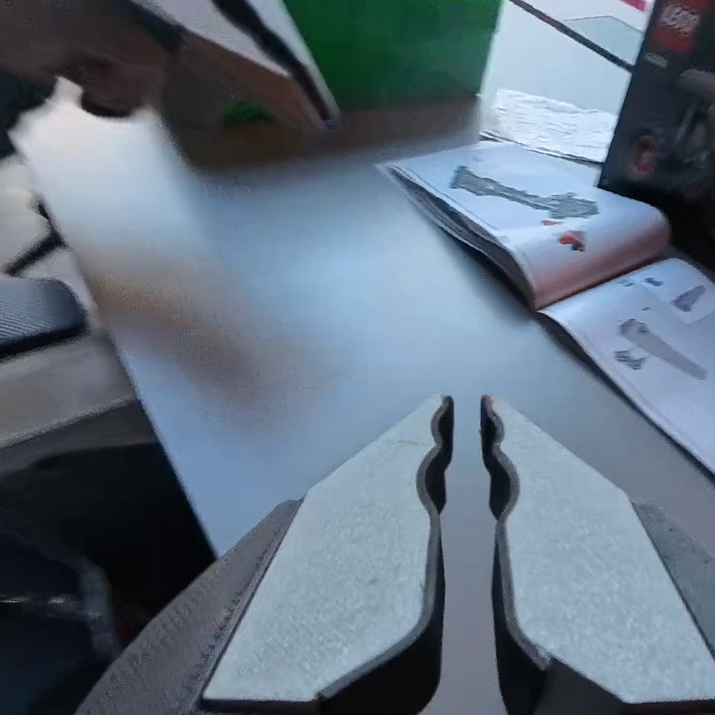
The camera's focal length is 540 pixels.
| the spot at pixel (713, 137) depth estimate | 336 millimetres |
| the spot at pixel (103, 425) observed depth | 1280 millimetres |
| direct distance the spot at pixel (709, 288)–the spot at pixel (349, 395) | 256 millimetres |
